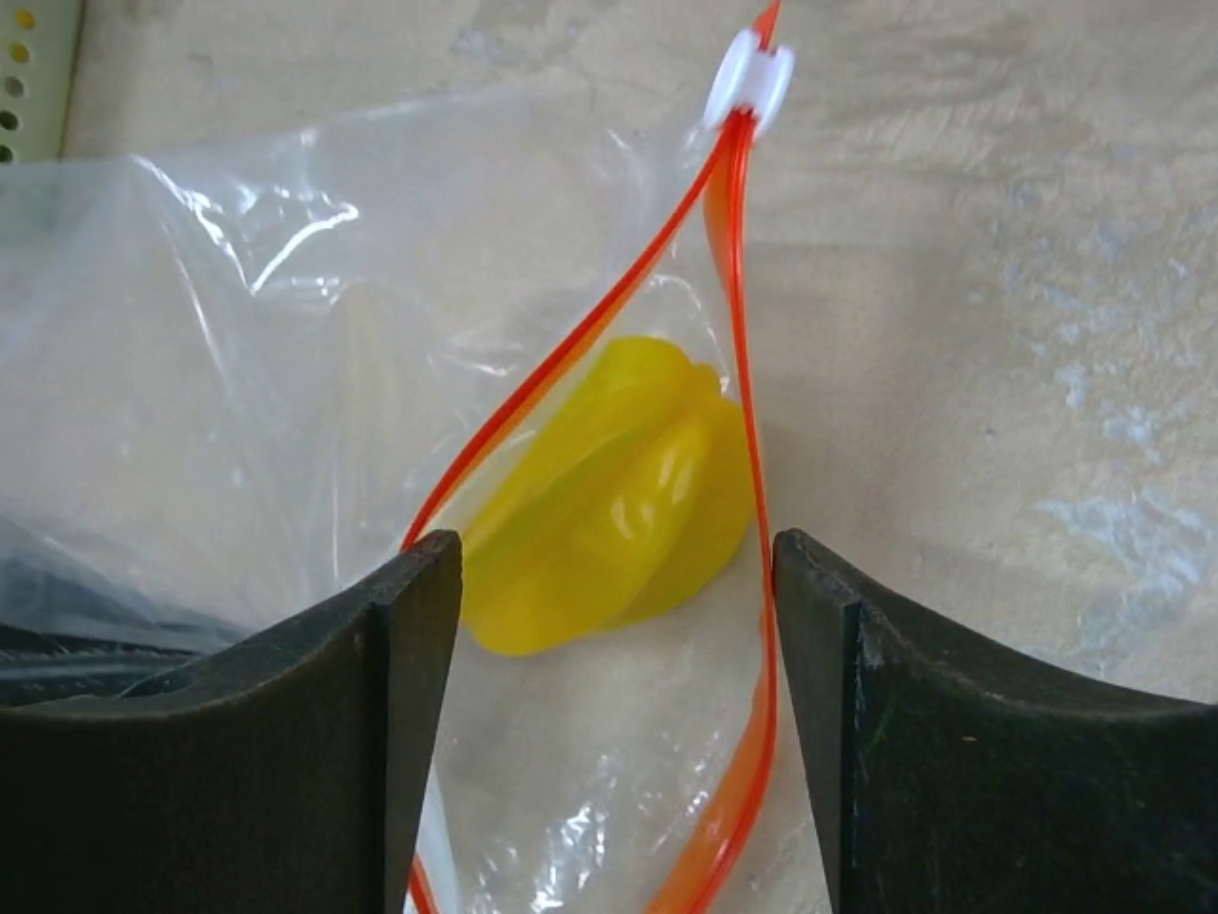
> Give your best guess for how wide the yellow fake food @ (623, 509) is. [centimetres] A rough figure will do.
5 cm
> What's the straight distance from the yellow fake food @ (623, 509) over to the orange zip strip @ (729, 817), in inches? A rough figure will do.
3 in
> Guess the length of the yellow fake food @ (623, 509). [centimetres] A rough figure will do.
8 cm
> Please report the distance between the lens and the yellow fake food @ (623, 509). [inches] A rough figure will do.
6 in
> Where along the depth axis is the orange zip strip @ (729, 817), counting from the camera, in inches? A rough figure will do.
7 in
